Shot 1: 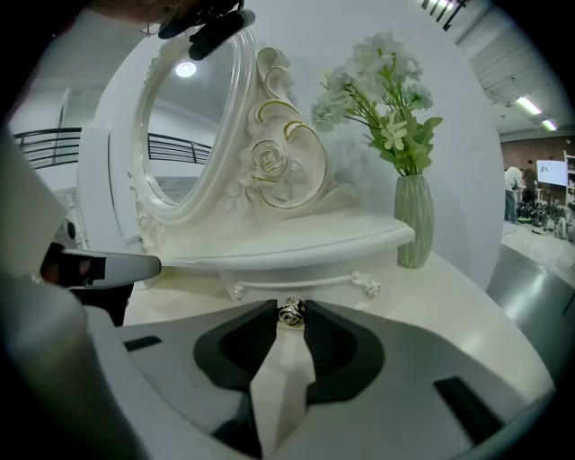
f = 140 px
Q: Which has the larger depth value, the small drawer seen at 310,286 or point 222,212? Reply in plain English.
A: Point 222,212 is further.
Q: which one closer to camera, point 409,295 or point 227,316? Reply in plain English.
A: Point 227,316 is in front.
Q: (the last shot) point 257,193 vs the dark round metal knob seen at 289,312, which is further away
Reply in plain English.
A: The farther one is point 257,193.
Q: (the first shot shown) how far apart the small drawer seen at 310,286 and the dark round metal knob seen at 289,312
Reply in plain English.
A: Around 1.1 in, point to point.
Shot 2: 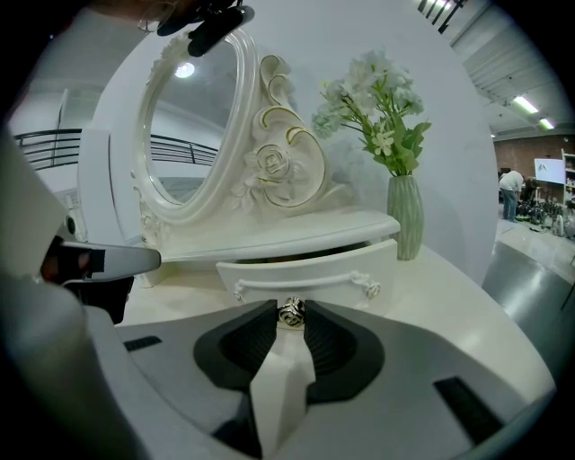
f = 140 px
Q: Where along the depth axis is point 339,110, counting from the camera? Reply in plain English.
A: About 4.4 in from the camera.
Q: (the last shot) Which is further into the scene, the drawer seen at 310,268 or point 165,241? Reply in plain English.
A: Point 165,241 sits farther back.
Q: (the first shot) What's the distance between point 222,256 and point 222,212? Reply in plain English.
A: My estimate is 6.7 in.
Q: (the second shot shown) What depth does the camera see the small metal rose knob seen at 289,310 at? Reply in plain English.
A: Approximately 3.9 in.
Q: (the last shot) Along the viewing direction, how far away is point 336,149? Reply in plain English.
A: Its depth is about 9.3 in.
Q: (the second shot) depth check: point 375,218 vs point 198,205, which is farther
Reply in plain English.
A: point 198,205
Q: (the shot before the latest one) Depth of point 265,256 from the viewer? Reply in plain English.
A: The camera is 3.5 in from point 265,256.
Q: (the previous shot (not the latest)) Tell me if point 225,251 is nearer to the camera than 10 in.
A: Yes.
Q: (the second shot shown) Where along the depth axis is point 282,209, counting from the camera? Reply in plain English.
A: Somewhere near 9.4 in.
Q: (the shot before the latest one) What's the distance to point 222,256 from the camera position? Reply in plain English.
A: 4.3 in from the camera.
